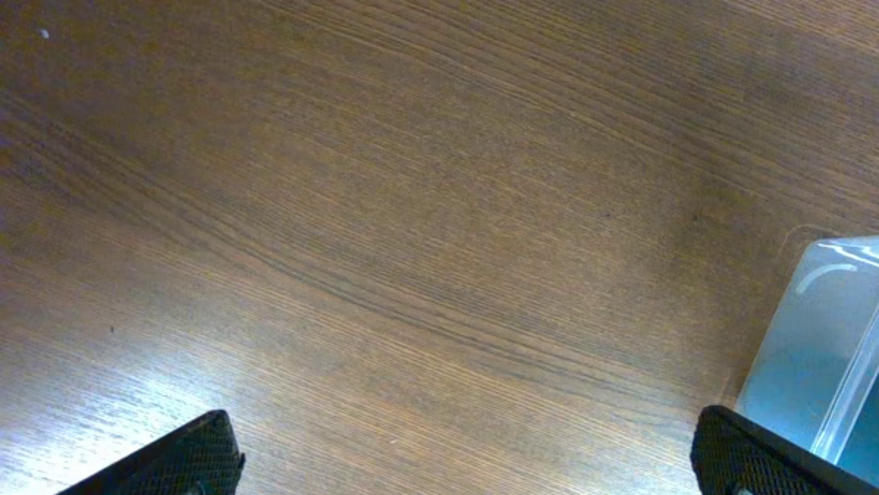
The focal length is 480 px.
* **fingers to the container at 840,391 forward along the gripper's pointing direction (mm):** 94
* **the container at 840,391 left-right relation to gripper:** right
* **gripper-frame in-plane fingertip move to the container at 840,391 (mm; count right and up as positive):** (166, -71)
